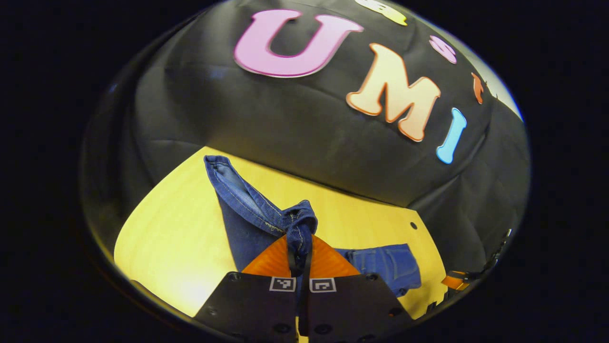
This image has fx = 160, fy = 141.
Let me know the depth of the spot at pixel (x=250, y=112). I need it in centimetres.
39.4
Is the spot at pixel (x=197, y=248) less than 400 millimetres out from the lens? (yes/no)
Yes.
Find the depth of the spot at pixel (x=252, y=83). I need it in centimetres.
33.5
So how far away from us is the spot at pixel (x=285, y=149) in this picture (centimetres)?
47.4
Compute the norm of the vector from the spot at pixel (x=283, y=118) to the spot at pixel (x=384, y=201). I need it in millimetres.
565
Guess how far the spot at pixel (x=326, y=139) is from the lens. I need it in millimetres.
443
